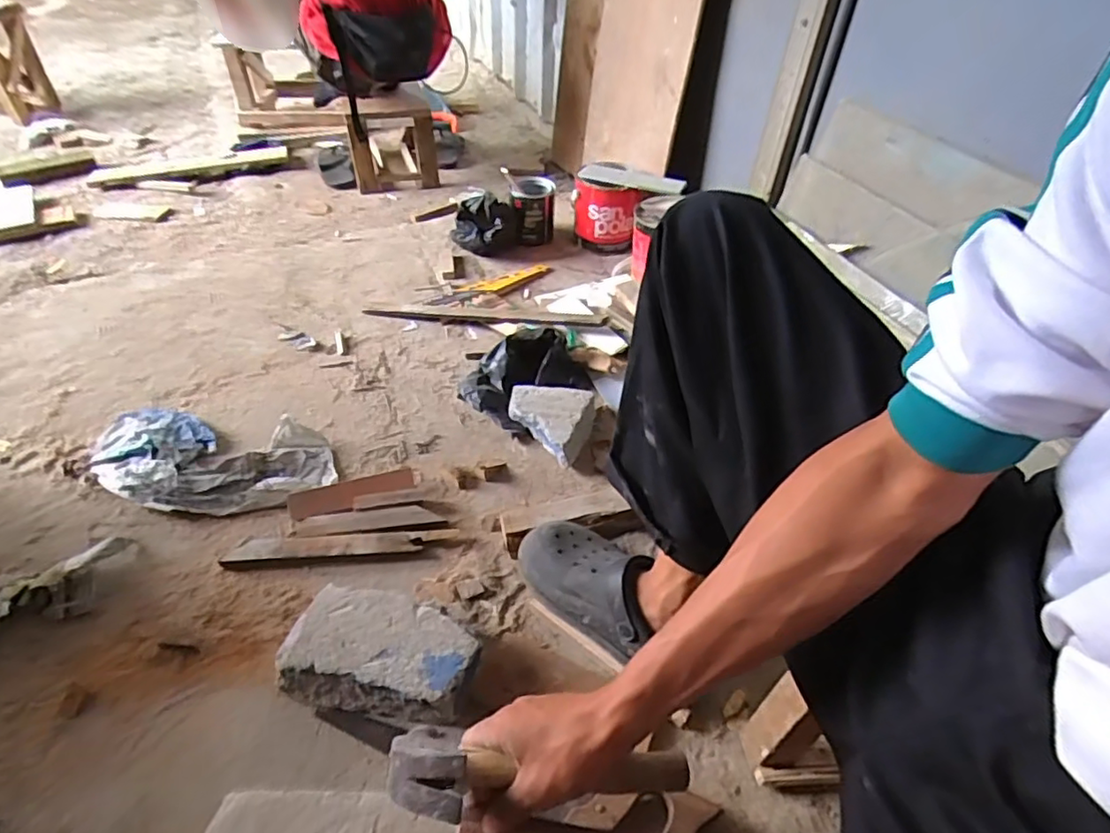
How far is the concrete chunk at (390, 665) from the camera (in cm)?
70.7
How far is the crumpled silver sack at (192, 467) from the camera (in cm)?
93.1
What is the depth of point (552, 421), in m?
0.94
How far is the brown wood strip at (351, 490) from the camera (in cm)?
89.1
